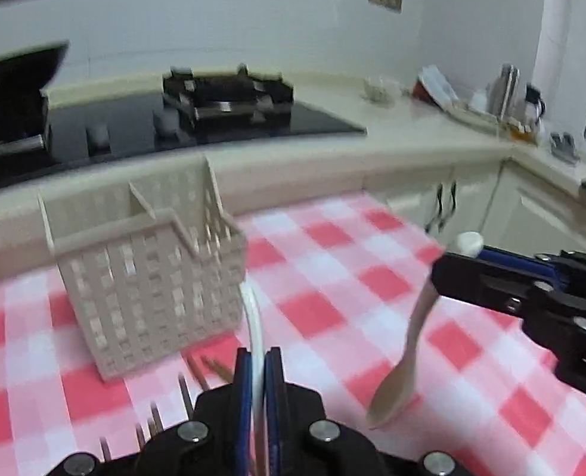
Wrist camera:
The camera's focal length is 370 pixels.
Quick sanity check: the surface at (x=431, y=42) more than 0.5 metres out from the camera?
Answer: yes
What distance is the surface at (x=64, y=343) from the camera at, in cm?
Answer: It's 29.2 centimetres away.
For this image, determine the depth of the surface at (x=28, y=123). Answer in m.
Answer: It's roughly 0.447 metres from the lens.
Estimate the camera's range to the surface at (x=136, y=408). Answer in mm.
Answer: Somewhere near 253 millimetres.
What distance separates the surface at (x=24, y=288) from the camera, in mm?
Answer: Around 342 millimetres.
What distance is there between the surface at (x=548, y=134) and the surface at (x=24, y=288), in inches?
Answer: That's roughly 60.5 inches.
